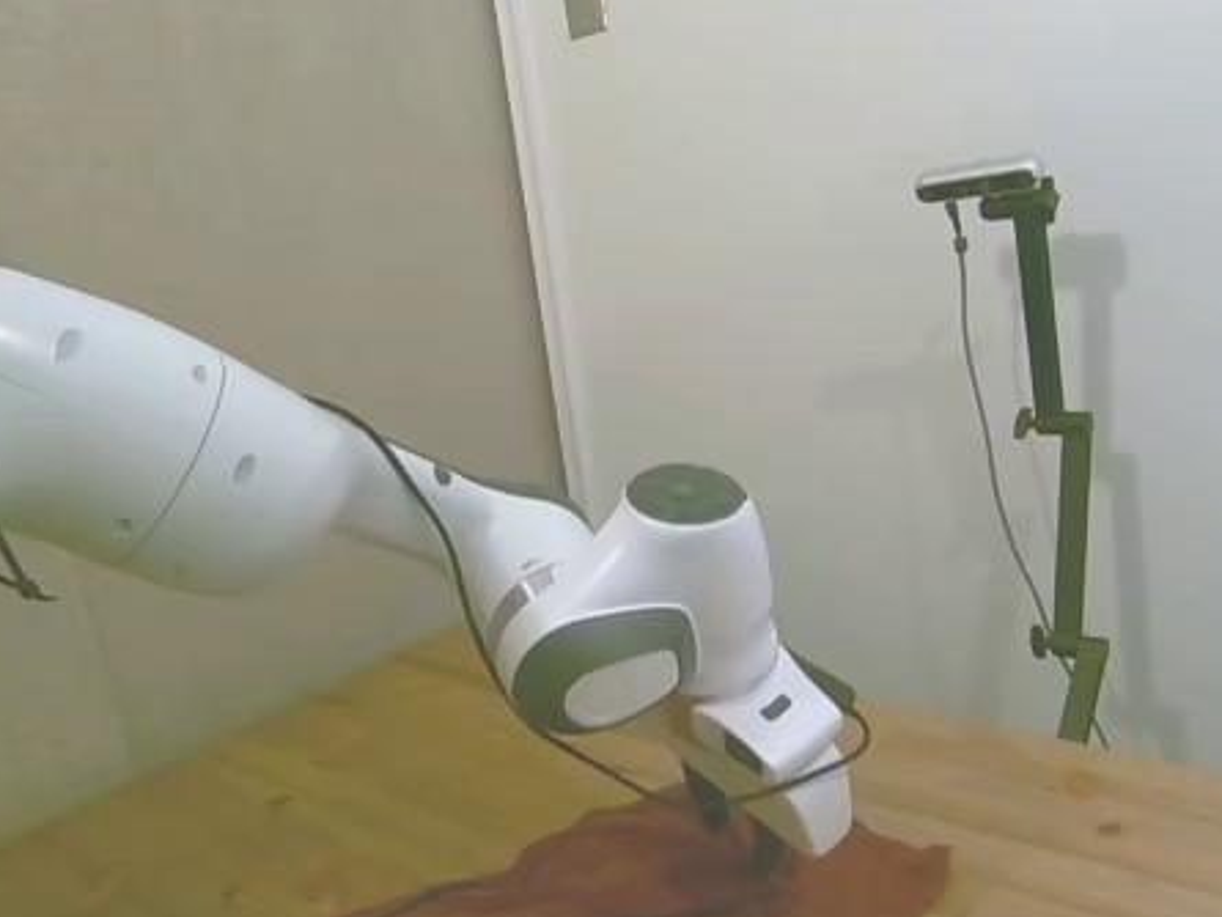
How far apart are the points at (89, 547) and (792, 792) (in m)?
0.416
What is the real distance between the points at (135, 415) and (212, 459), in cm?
3.4
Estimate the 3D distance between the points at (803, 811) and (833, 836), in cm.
4.0
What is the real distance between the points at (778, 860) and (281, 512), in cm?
48.5
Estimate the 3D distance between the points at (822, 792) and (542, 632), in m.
0.212
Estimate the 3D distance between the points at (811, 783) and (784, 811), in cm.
3.9
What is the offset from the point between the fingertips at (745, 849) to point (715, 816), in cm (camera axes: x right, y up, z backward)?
-2.3, 2.5, 0.0
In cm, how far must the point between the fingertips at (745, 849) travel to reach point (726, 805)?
3.5
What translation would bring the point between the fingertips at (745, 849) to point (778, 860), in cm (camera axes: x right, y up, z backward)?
2.1, 0.3, 3.3
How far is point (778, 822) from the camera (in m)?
0.707
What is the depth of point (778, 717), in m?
0.666
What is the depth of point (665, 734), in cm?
78.4
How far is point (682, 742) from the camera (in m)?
0.768
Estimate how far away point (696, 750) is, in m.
0.756
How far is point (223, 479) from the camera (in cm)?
45.4
